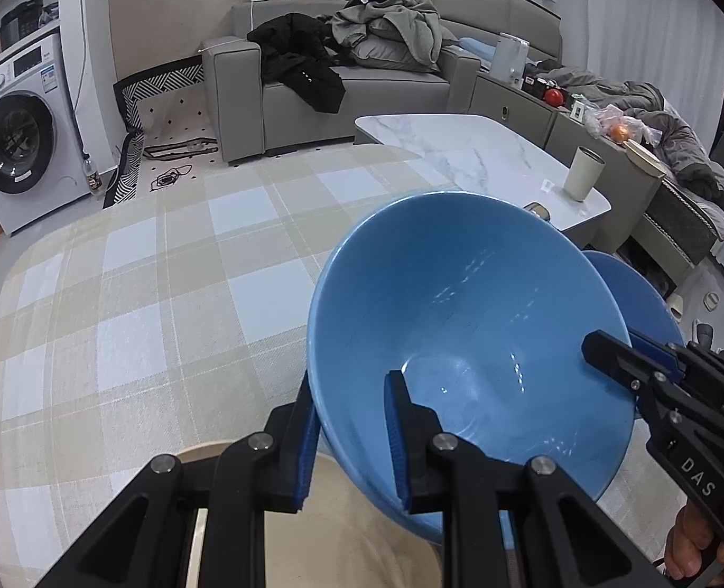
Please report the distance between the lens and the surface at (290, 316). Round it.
35 centimetres

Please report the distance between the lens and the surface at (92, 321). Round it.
31 centimetres

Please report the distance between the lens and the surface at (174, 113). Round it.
202 centimetres

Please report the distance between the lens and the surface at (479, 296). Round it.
23 centimetres

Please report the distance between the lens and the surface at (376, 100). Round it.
178 centimetres

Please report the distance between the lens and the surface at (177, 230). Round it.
42 centimetres

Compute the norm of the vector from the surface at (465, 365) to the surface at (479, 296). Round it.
5 centimetres

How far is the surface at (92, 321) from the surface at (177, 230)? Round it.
19 centimetres

